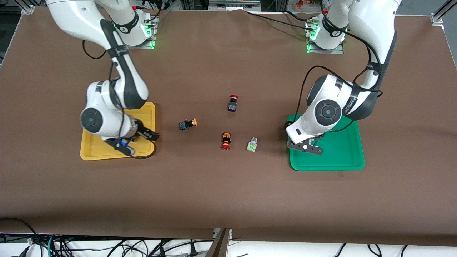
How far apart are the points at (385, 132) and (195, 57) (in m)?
1.009
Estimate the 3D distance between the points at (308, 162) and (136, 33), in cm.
106.8
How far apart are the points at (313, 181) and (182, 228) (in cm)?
59.7
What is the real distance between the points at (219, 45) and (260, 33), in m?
0.238
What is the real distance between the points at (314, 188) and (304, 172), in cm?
7.7
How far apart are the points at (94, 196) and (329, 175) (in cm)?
103.6
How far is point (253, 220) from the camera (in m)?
0.976
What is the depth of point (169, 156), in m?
1.063
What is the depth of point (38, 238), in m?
0.963
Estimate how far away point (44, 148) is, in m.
1.079
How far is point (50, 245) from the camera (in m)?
0.952
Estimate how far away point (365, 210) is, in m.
0.993
